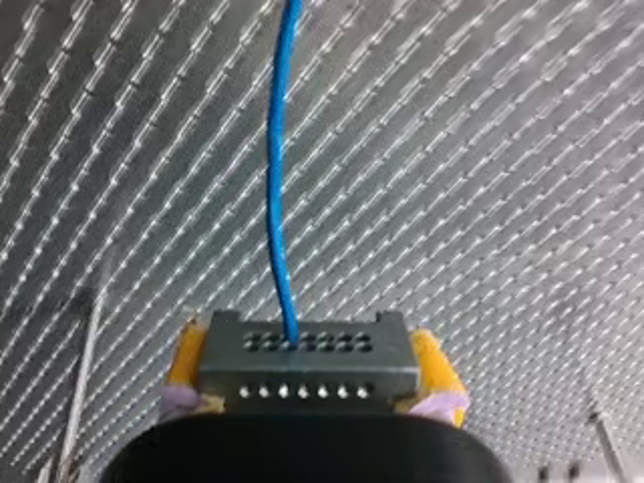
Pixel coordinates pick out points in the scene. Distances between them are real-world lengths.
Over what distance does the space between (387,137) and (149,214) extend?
0.419 feet

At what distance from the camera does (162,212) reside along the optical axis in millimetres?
311

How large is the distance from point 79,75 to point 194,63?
4.8 centimetres

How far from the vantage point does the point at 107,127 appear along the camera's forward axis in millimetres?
271

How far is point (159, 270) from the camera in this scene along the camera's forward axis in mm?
347

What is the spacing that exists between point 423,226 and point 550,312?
0.420 feet

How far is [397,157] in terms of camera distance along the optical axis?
11.58 inches

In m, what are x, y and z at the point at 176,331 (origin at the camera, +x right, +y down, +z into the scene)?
(-0.096, 0.059, 0.392)

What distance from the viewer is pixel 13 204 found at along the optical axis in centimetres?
30.2

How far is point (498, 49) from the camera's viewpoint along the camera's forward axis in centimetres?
25.4

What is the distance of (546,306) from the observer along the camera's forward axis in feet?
1.29

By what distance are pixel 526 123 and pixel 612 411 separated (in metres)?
0.34

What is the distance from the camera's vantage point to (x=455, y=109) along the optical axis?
27.5cm

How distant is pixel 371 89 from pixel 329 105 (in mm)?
20

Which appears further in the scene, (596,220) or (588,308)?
(588,308)

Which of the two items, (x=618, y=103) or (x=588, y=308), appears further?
(x=588, y=308)

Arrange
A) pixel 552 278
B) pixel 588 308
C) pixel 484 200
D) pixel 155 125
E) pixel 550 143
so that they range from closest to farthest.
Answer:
pixel 155 125, pixel 550 143, pixel 484 200, pixel 552 278, pixel 588 308

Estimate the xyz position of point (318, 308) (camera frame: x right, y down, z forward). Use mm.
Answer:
(-2, 43, 383)

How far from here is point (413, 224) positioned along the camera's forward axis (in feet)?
1.08

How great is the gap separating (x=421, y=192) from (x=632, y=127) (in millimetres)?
100

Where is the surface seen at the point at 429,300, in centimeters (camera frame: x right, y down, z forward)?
(6.8, 3.7, 38.2)

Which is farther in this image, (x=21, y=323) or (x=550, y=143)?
(x=21, y=323)

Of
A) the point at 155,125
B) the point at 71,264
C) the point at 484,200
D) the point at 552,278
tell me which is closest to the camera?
the point at 155,125
